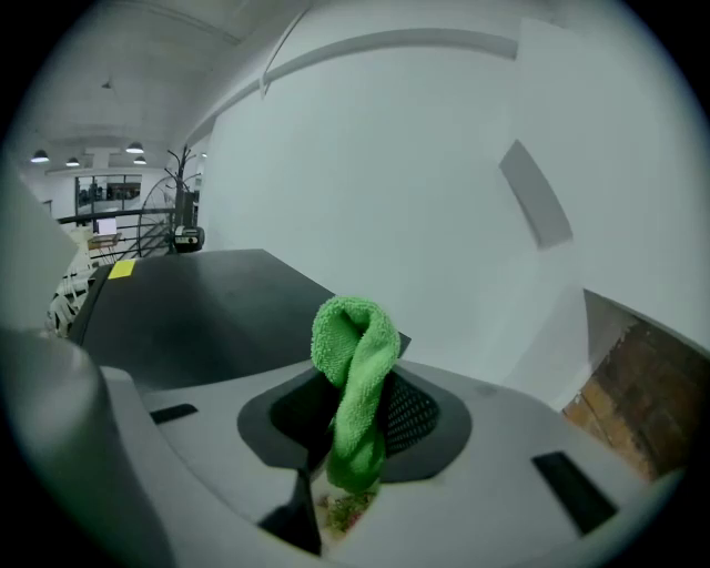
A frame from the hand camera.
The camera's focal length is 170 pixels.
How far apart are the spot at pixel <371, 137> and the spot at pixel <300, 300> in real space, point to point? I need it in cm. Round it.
approximately 55 cm
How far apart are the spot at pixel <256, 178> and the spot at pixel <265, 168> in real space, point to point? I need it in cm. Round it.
approximately 9 cm
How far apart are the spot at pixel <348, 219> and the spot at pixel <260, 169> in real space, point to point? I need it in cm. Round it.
approximately 63 cm
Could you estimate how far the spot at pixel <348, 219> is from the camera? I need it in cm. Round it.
approximately 54 cm
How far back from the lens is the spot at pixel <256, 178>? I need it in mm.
approximately 726 mm
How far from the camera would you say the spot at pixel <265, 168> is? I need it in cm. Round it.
approximately 68 cm
